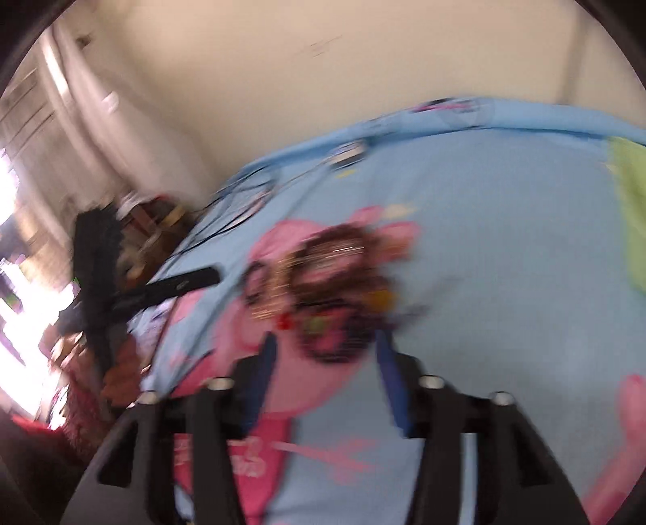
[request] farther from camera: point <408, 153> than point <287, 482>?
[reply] yes
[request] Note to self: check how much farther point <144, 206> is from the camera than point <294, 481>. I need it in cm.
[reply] 53.2 cm behind.
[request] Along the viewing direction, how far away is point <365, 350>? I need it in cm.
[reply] Roughly 15.2 cm.
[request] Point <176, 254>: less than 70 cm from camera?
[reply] yes
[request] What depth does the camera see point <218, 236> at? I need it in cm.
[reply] Roughly 42.9 cm.
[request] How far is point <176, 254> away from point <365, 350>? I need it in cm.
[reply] 51.8 cm
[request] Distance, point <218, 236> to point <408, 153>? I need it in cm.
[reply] Close to 35.2 cm.
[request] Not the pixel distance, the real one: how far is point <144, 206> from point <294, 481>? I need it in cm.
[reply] They're about 85.9 cm apart.
